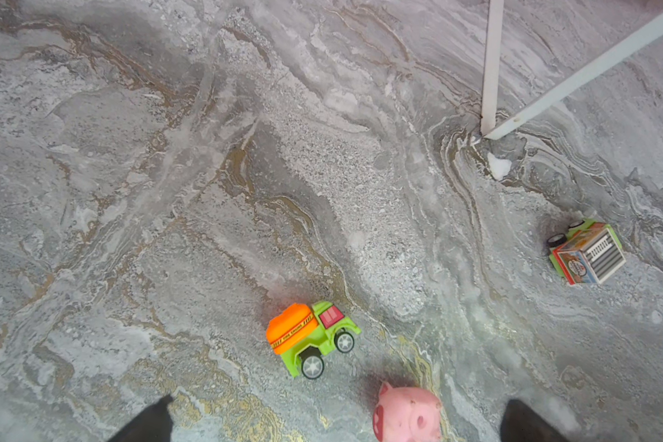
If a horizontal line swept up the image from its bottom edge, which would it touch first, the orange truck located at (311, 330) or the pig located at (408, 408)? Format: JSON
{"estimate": "the pig"}
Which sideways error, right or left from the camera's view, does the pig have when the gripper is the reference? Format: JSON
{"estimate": "right"}
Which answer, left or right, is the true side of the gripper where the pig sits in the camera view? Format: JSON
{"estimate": "right"}
